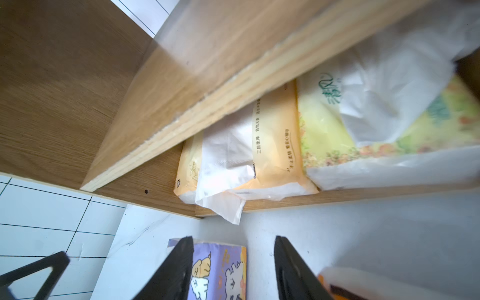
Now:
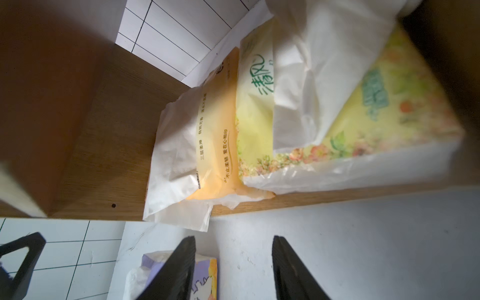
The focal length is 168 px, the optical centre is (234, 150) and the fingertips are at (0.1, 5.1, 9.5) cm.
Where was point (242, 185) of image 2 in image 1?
[304, 176]
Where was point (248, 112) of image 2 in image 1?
[317, 116]
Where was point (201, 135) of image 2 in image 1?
[259, 132]
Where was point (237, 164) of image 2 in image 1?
[301, 157]
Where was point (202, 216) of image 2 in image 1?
[235, 210]
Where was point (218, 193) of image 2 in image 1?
[277, 182]
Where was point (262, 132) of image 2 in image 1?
[332, 132]
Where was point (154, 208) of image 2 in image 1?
[209, 191]
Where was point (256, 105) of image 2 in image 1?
[326, 111]
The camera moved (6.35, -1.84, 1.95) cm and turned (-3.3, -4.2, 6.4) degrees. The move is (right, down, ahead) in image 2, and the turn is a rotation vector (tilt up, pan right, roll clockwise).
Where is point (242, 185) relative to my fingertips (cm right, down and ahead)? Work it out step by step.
Match in image 1: (304, 176)
Lens distortion: small
Without the rotation = (304, 176) rotated by (3.3, 4.2, -6.4) degrees = (320, 158)
Parallax in x = 320 − 242 = 78 px
Pixels from centre = 320 − 234 = 86 px
Depth = (focal length × move right − pixels from centre × move ahead) / parallax = (168 × 6.35 − 86 × 1.95) / 78 = (1066.8 − 167.7) / 78 = 899.1 / 78 = 11.5 cm
Right of the camera = (x − centre x) × depth / focal length = (242 − 234) × 11.5 / 168 = 0.5 cm
Down from the camera = (y − centre y) × depth / focal length = (185 − 150) × 11.5 / 168 = 2.4 cm
From the fingertips = (right, down, depth) − fingertips = (0.5, 2.4, 11.5) − (0.1, 5.1, 9.5) = (0.4, -2.7, 2.0) cm
Would closing now pinch that exact spot? no
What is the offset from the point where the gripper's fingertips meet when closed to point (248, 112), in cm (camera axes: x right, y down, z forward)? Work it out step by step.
Match in image 1: (317, 116)
Lens distortion: small
Without the rotation = (317, 116) rotated by (3.3, 4.2, -6.4) degrees = (329, 94)
Parallax in x = 329 − 248 = 81 px
Pixels from centre = 329 − 234 = 95 px
Depth = (focal length × move right − pixels from centre × move ahead) / parallax = (168 × 6.35 − 95 × 1.95) / 81 = (1066.8 − 185.25) / 81 = 881.55 / 81 = 10.9 cm
Right of the camera ≈ 0.9 cm
Down from the camera ≈ -2.3 cm
From the fingertips = (right, down, depth) − fingertips = (0.9, -2.3, 10.9) − (0.1, 5.1, 9.5) = (0.8, -7.4, 1.4) cm
Would closing now pinch that exact spot? no
